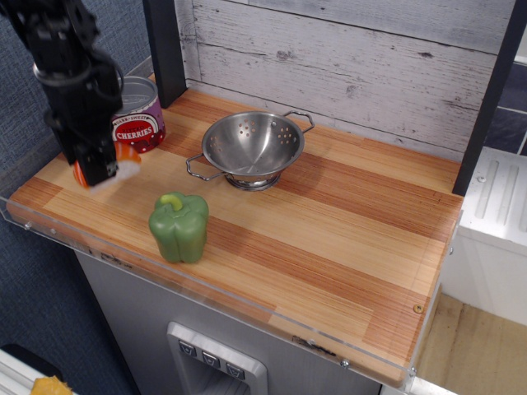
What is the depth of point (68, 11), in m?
0.327
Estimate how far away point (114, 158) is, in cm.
41.7
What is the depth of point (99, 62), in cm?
38.2
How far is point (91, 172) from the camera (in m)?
0.409
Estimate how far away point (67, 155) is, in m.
0.449
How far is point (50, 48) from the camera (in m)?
0.348
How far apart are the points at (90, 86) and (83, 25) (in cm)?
4.8
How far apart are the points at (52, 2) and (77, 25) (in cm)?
3.4
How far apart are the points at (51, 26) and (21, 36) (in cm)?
2.2
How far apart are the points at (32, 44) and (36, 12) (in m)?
0.035
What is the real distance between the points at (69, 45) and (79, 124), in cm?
6.9
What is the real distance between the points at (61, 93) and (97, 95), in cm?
2.9
